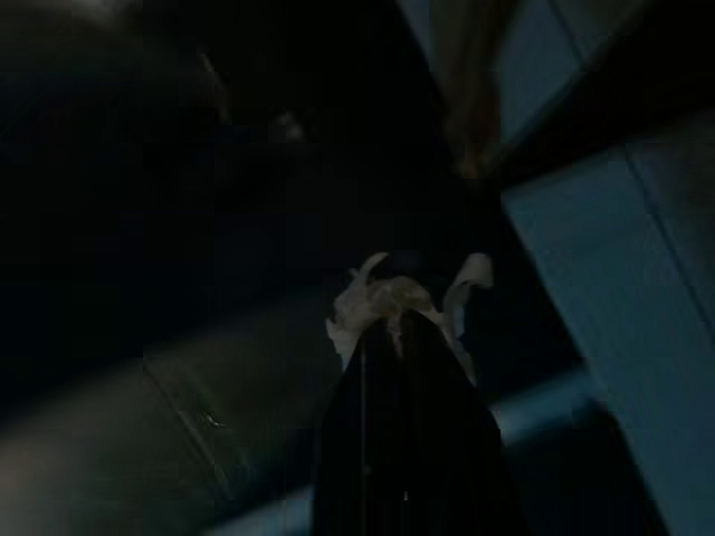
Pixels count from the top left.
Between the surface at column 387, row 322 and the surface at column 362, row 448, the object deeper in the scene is the surface at column 387, row 322.
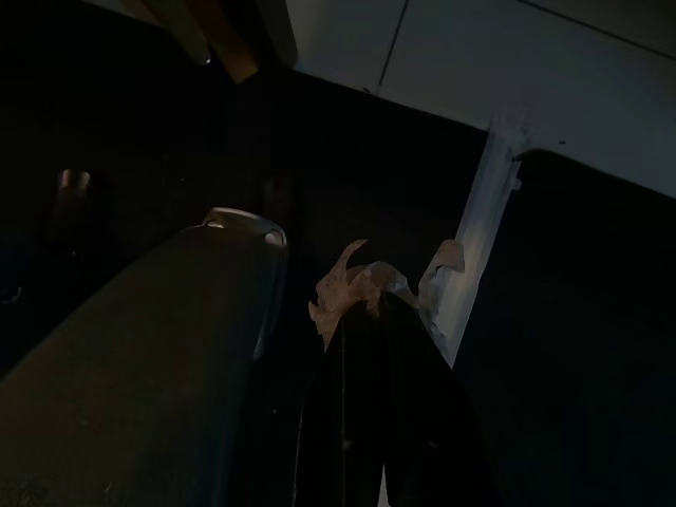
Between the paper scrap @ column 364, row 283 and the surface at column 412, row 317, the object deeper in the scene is the paper scrap @ column 364, row 283.
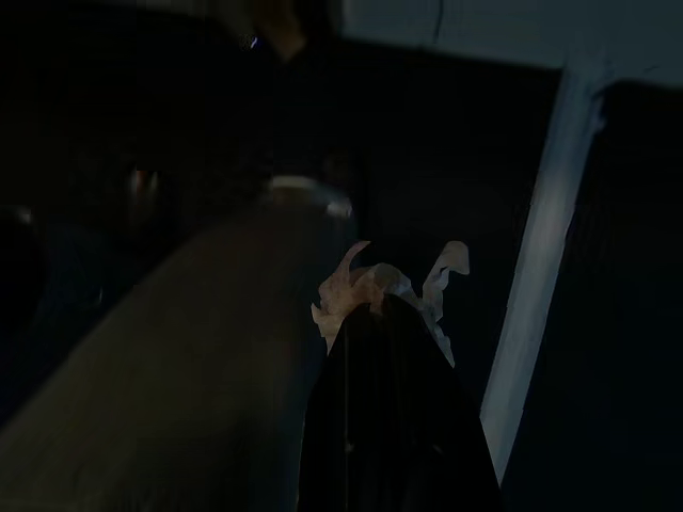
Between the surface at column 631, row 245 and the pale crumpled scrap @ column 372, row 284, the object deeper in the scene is the surface at column 631, row 245.
